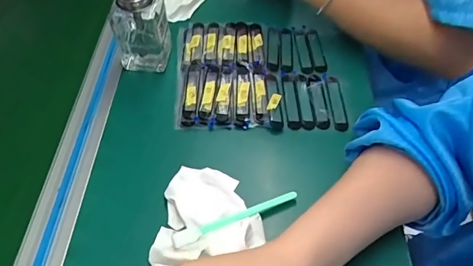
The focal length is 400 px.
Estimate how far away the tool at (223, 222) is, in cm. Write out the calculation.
Opposite edges: (173, 242), (296, 193)
Real size across the view ≈ 11.9 cm
Size in the image = √((296 − 173)² + (242 − 193)²) = 132 px
Distance = focal length × real size / size in the image = 400 × 11.9 / 132 = 36.1 cm
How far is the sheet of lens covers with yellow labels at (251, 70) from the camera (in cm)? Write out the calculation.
Opposite edges: (177, 76), (339, 82)
Real size across the view ≈ 19.8 cm
Size in the image = √((339 − 177)² + (82 − 76)²) = 162 px
Distance = focal length × real size / size in the image = 400 × 19.8 / 162 = 48.9 cm
